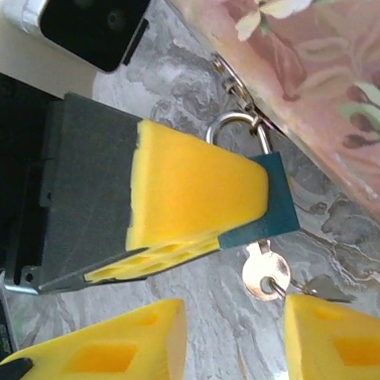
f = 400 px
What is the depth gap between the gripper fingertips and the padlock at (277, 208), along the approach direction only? About 0.028 meters.
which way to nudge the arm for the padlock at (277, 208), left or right Right.
